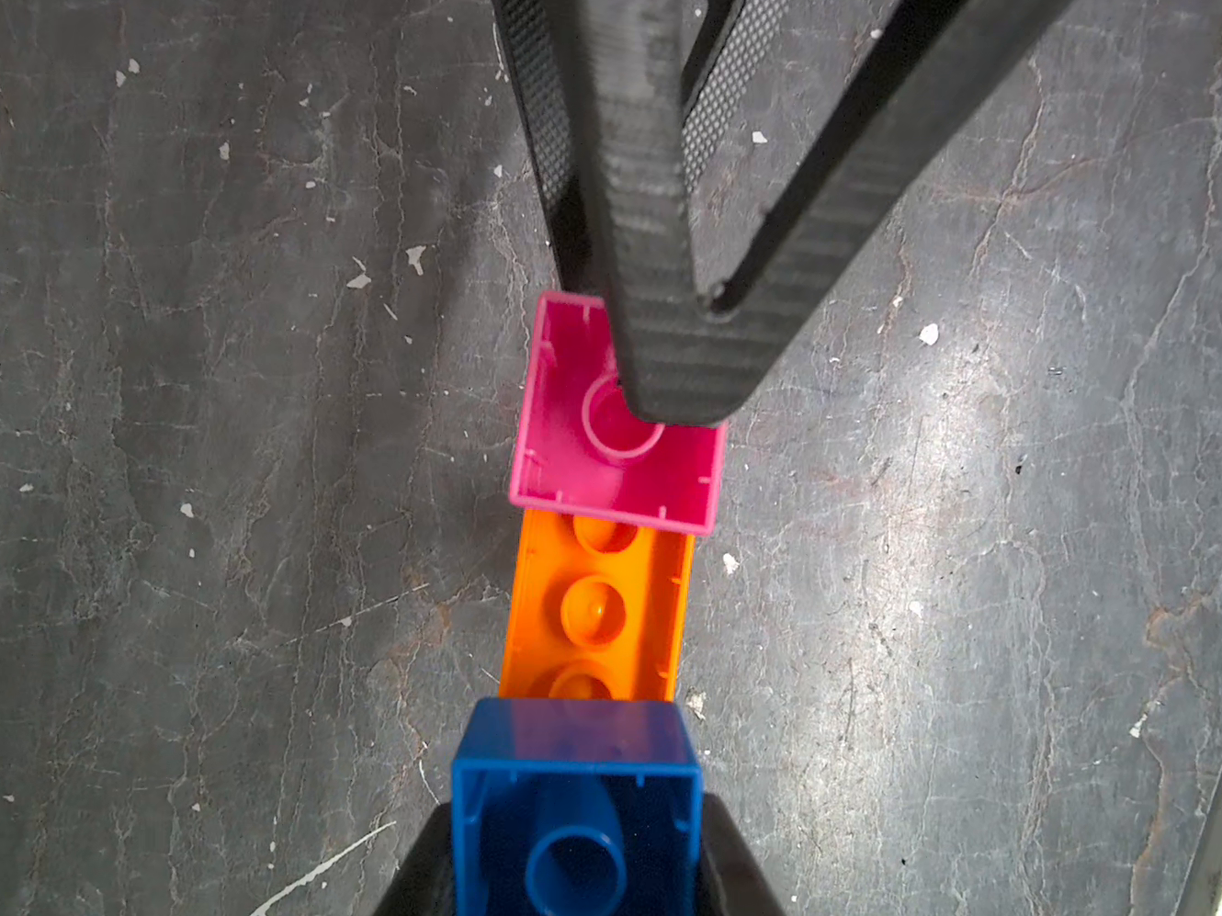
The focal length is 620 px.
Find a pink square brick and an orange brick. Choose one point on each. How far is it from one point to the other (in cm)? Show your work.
Pink square brick: pixel (605, 465), depth: about 9.9 cm
Orange brick: pixel (599, 595), depth: about 11.1 cm
Difference in the image plane: about 2.1 cm
Depth difference = 11.1 - 9.9 = 1.2 cm
Distance = sqrt(difference in the image plane^2 + depth difference^2) = sqrt(2.1^2 + 1.2^2) = 2.4 cm
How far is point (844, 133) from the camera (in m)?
0.07
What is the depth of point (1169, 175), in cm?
23.4
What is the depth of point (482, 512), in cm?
24.5
